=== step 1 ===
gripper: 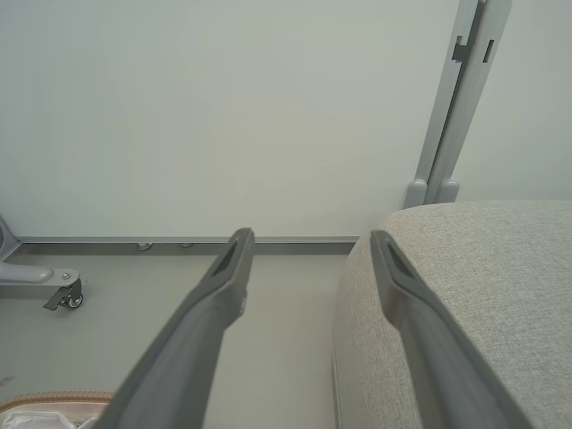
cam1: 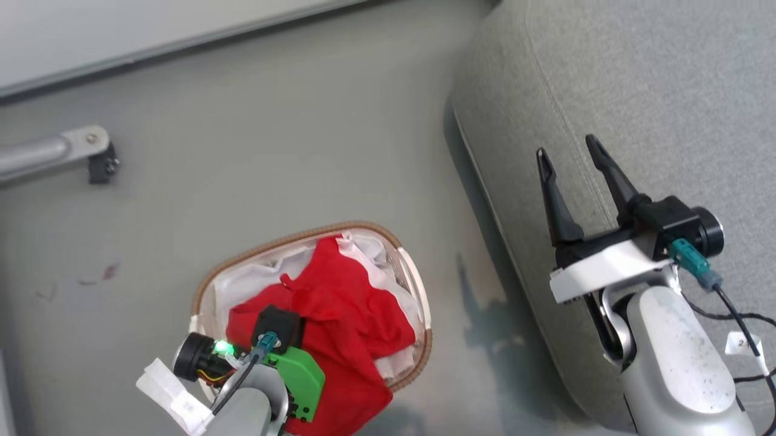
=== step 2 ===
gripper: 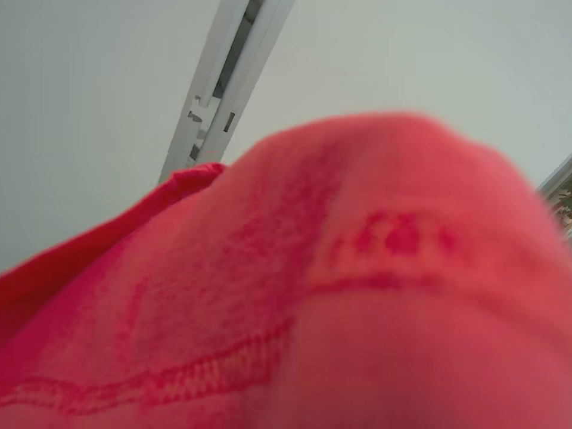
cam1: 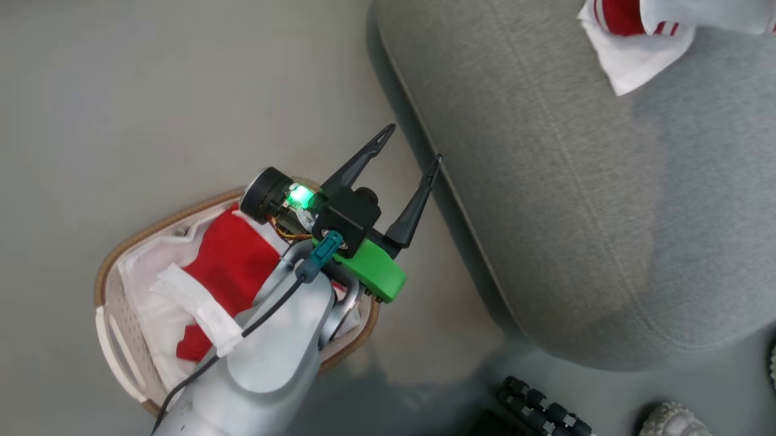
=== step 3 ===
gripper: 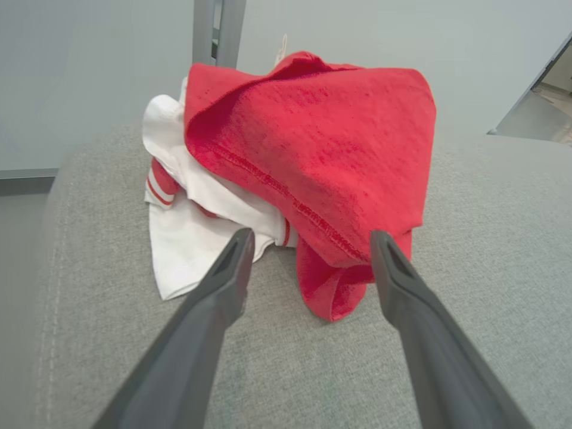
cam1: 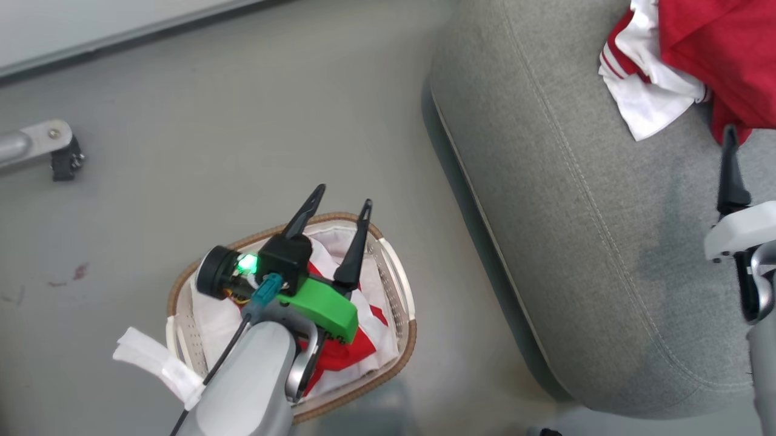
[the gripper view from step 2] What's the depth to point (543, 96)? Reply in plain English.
Estimated at 64.6 cm.
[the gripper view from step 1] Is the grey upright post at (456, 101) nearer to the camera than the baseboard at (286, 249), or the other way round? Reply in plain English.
Going with the grey upright post.
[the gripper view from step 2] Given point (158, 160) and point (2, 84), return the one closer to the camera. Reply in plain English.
Going with point (2, 84).
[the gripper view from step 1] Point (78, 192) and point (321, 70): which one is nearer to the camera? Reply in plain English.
The closer one is point (321, 70).
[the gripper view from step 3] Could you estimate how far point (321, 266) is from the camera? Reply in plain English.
Estimated at 18.0 cm.
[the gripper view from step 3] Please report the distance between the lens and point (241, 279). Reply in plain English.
Approximately 9.2 cm.
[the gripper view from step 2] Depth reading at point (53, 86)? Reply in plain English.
Its depth is about 38.7 cm.
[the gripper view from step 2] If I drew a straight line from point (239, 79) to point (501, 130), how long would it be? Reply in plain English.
I'd say 64.1 cm.
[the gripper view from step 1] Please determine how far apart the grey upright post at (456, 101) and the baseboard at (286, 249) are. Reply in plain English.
Roughly 50.9 cm.
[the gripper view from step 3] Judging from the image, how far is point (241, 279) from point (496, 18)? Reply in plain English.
It's about 92.3 cm.
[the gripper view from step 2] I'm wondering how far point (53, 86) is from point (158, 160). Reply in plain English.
About 16.4 cm.
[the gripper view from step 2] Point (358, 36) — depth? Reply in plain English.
I'd say 45.2 cm.
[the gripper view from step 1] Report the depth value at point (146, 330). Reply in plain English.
59.7 cm, roughly.
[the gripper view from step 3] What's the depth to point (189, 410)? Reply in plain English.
I'd estimate 6.2 cm.
